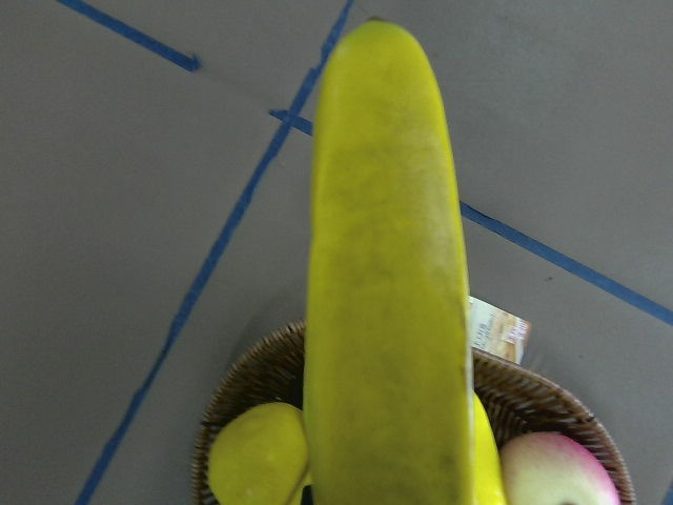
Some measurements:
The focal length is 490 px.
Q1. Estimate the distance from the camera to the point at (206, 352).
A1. Approximately 0.392 meters.

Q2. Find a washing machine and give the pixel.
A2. I can't answer that: there isn't a washing machine in the photo.

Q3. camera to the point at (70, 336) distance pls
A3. Approximately 0.398 meters.

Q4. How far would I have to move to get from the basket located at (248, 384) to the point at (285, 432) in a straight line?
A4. Approximately 0.055 meters.

